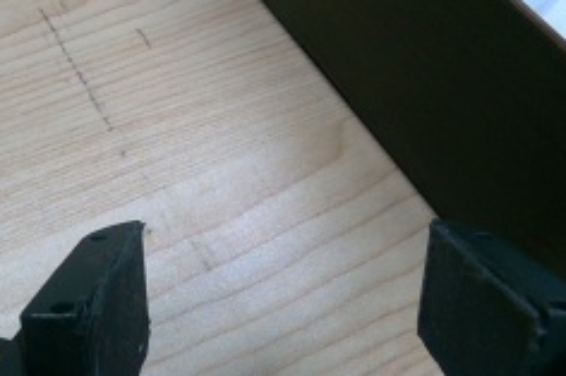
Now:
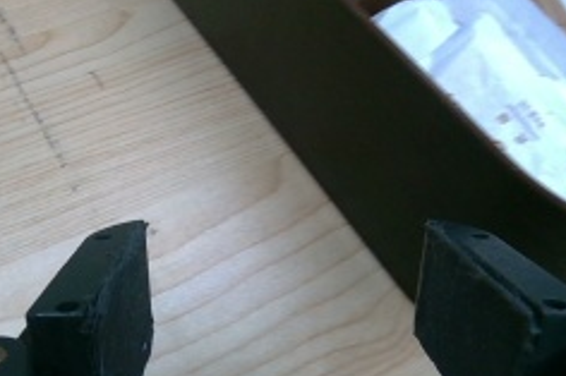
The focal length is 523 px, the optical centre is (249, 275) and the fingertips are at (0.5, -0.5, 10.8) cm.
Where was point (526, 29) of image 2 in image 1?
out of view
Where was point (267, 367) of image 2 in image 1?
[335, 347]
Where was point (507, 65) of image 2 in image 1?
out of view
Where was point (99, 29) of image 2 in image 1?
out of view
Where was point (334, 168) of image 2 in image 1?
[406, 132]
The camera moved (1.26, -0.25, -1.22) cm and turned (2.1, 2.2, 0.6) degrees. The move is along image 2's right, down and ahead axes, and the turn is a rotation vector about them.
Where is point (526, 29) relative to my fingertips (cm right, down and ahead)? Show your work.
In image 1: out of view, so can't triangulate
Depth by eye ≈ 17.2 cm
Right of the camera = (x - centre x) × depth / focal length = (526 - 249) × 17.2 / 523 = 9.1 cm
Down from the camera = (y - centre y) × depth / focal length = (29 - 275) × 17.2 / 523 = -8.1 cm
From the fingertips = (right, down, depth) - fingertips = (9.1, -8.1, 17.2) - (0.5, -0.5, 10.8) = (8.6, -7.6, 6.4) cm
Between the fingers? no
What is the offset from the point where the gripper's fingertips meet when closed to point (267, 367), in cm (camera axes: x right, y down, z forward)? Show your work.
In image 1: (335, 347)
Lens distortion: small
Corrected for the turn = (335, 347) rotated by (-2.1, -2.2, -0.6) degrees = (316, 365)
Disparity in x = 316 - 267 = 49 px
Pixels from centre = 316 - 249 = 67 px
Depth = (focal length × move right - pixels from centre × move ahead) / disparity = (523 × 1.26 - 67 × (-1.22)) / 49 = (658.98 - (-81.74)) / 49 = 740.72 / 49 = 15.1 cm
Right of the camera = (x - centre x) × depth / focal length = (267 - 249) × 15.1 / 523 = 0.5 cm
Down from the camera = (y - centre y) × depth / focal length = (367 - 275) × 15.1 / 523 = 2.7 cm
From the fingertips = (right, down, depth) - fingertips = (0.5, 2.7, 15.1) - (0.5, -0.5, 10.8) = (0.0, 3.2, 4.3) cm
Between the fingers? no
